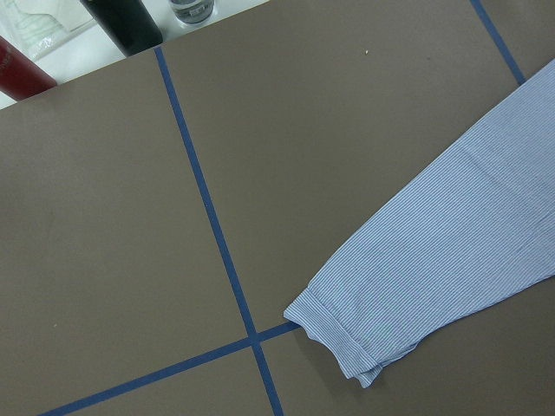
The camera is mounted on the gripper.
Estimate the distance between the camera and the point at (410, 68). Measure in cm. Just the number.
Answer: 49.7
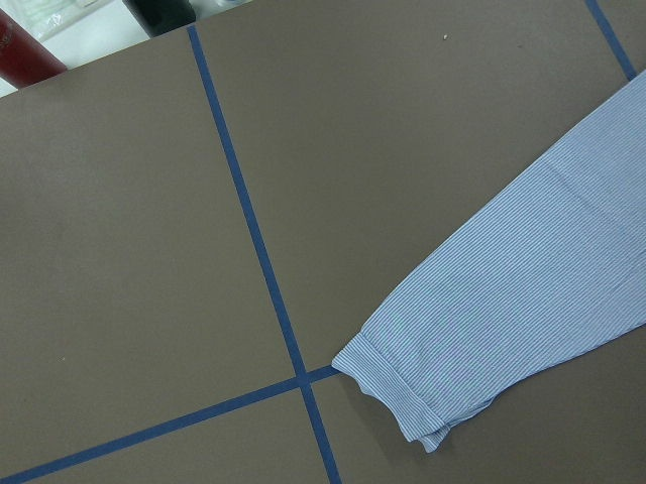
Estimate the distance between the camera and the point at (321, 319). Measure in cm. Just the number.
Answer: 44.5
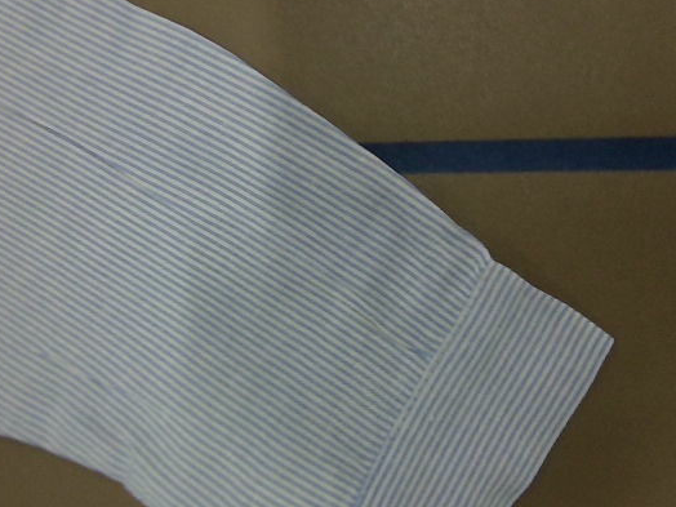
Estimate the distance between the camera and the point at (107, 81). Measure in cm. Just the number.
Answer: 20.1
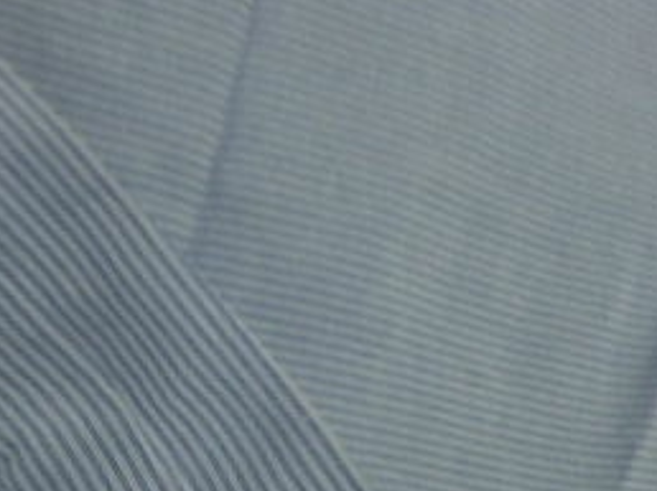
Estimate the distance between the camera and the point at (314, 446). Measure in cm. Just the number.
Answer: 20.6
